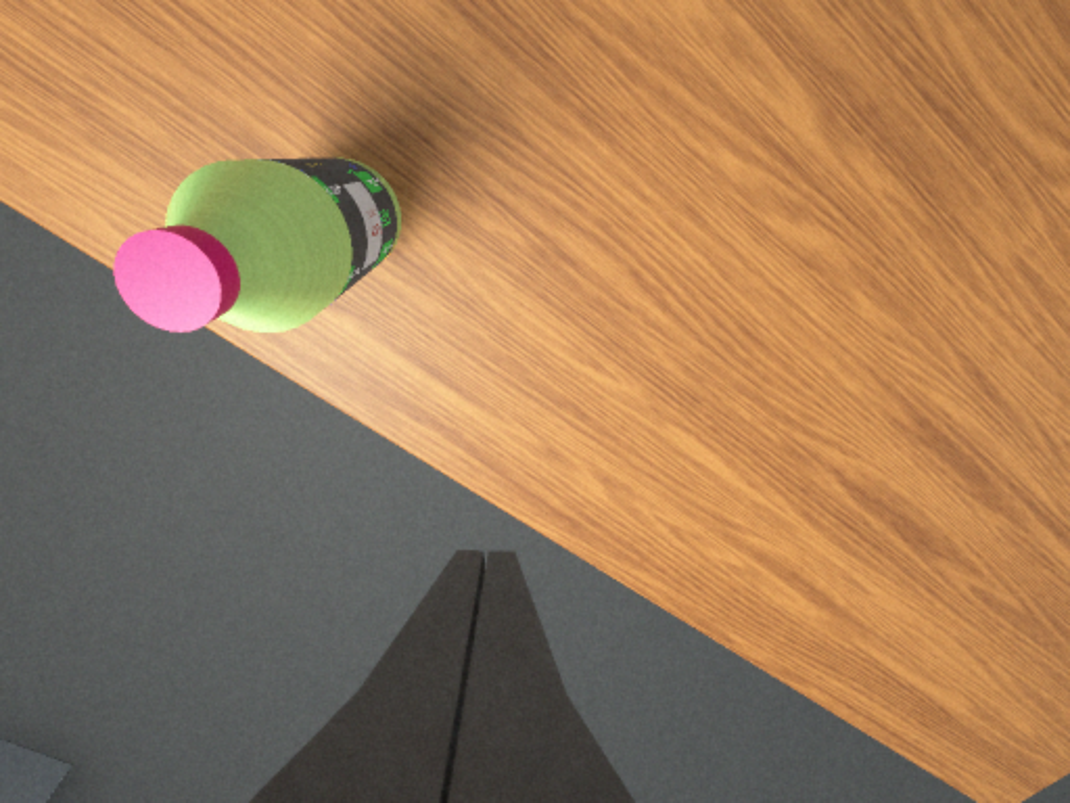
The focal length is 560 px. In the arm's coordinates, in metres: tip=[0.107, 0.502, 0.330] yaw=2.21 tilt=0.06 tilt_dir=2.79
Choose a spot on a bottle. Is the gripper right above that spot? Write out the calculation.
Bottle: at (260, 243)
Going straight down, the gripper lands at: (505, 270)
Error right in the picture ≈ -0.080 m
Error up in the picture ≈ 0.041 m
Picture right, in the arm's axes = (cos(yaw), sin(yaw)) = (cos(2.21), sin(2.21)) = (-0.597, 0.803)
Picture up, in the arm's axes = (-sin(yaw), cos(yaw)) = (-0.803, -0.597)
Move = error right · picture right + error up · picture up = -0.080 · (-0.597, 0.803) + 0.041 · (-0.803, -0.597) = (0.015, -0.089) m
Target = tip + move = (0.107, 0.502) + (0.015, -0.089) = (0.122, 0.413) m
Length of the move = √(0.015² + (-0.089)²) = 0.090 m
Lined up (within 0.02 m)? 0.090 ≥ 0.02, so no
